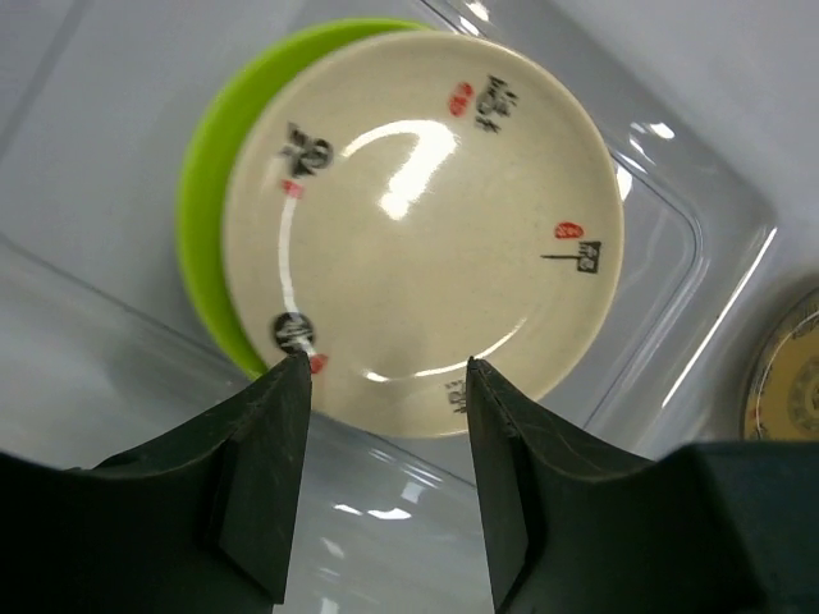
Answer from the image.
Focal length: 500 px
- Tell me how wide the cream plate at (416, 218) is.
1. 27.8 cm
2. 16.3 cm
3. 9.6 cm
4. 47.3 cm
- 2
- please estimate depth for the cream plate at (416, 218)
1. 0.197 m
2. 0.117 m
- 1
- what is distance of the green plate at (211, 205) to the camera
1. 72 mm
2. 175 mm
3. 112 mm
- 2
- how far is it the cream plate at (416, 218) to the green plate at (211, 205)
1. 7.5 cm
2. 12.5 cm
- 1
